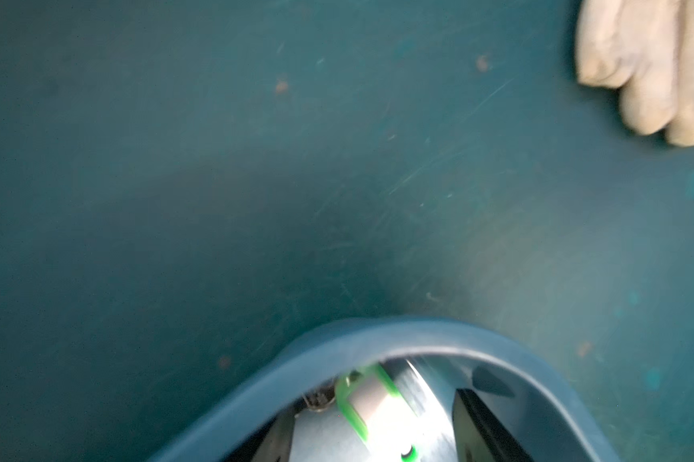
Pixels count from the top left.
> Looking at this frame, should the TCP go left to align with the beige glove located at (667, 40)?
No.
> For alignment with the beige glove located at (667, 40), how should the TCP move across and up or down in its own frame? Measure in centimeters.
15.1 to the right; 11.0 up
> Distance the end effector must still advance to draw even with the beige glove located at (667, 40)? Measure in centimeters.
10.4
